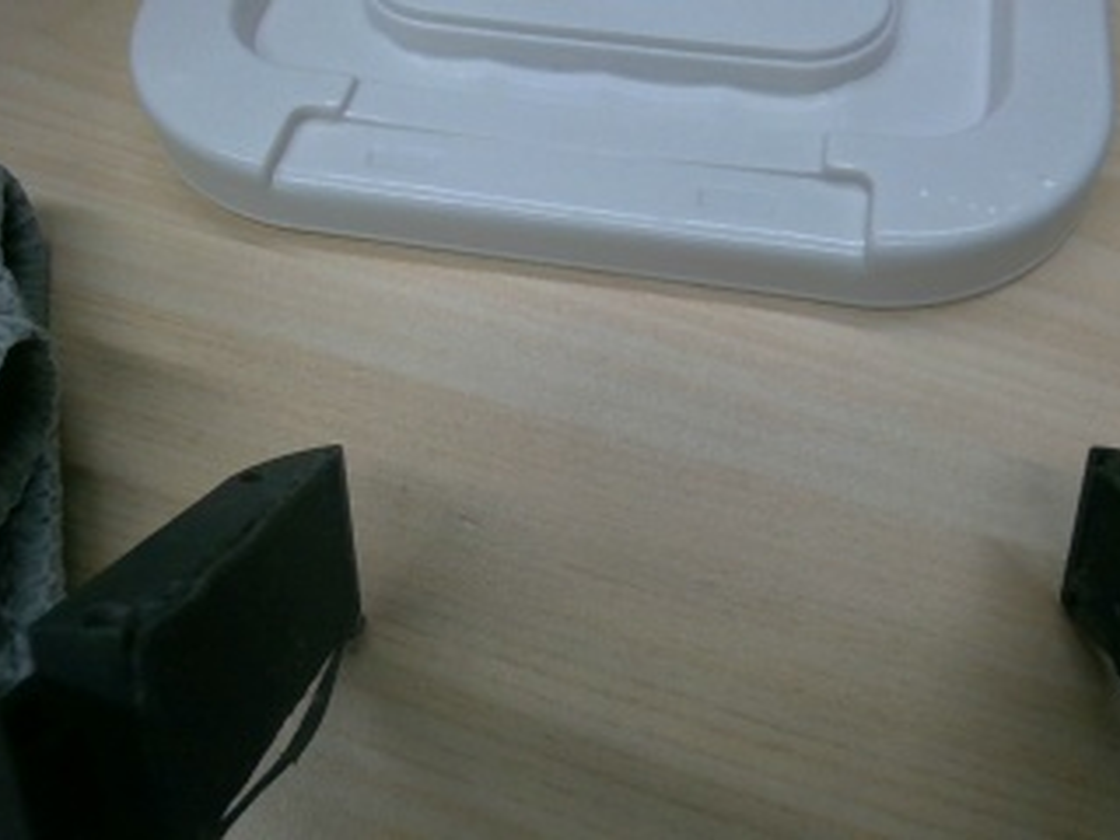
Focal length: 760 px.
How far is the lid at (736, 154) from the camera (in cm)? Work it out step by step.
Physical span ≈ 14.4 cm
Edge pixels: (176, 154), (1100, 154)
Span in the image = 1100 - 176 = 924 px
Depth = focal length * physical span / span in the image = 760 * 14.4 / 924 = 11.8 cm
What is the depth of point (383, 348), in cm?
11.7
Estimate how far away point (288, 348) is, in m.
0.12
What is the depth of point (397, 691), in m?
0.10
